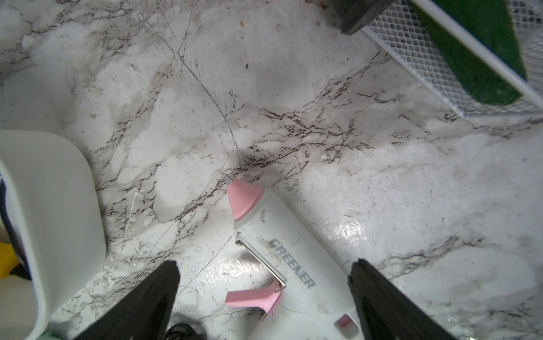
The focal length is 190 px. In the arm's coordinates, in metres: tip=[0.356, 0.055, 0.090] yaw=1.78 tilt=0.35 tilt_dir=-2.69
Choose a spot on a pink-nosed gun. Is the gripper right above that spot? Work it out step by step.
Pink-nosed gun: pixel (282, 229)
Spot straight below the gripper: (270, 234)
Error right in the picture ≈ 0.008 m
Error up in the picture ≈ 0.002 m
Picture right, in the arm's axes = (cos(yaw), sin(yaw)) = (cos(1.78), sin(1.78)) = (-0.208, 0.978)
Picture up, in the arm's axes = (-sin(yaw), cos(yaw)) = (-0.978, -0.208)
Move = error right · picture right + error up · picture up = 0.008 · (-0.208, 0.978) + 0.002 · (-0.978, -0.208) = (-0.004, 0.007) m
Target = tip + move = (0.356, 0.055) + (-0.004, 0.007) = (0.352, 0.062) m
Length of the move = √((-0.004)² + 0.007²) = 0.008 m
Lined up (within 0.02 m)? 0.008 < 0.02, so yes
